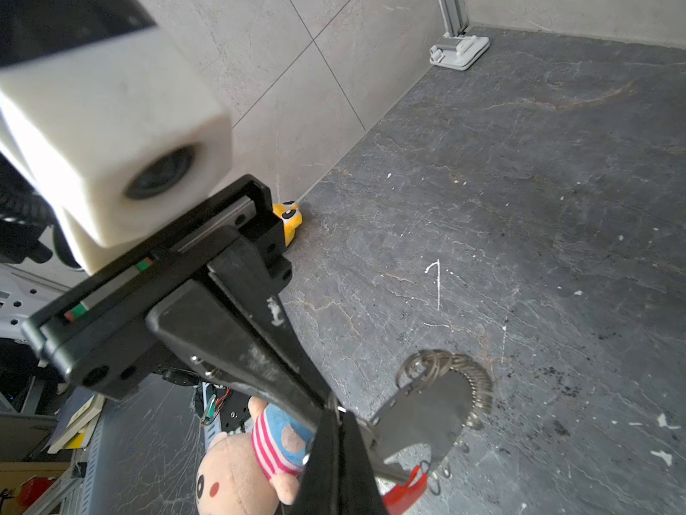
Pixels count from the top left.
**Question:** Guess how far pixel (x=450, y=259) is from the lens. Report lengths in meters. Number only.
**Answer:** 0.396

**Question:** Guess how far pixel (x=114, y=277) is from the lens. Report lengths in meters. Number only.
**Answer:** 0.106

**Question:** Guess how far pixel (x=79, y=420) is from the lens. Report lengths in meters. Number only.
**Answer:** 0.684

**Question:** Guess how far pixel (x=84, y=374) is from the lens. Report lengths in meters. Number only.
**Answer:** 0.094

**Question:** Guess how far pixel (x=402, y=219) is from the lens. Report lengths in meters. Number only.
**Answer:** 0.474

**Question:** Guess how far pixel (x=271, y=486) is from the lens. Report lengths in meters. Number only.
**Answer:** 0.337

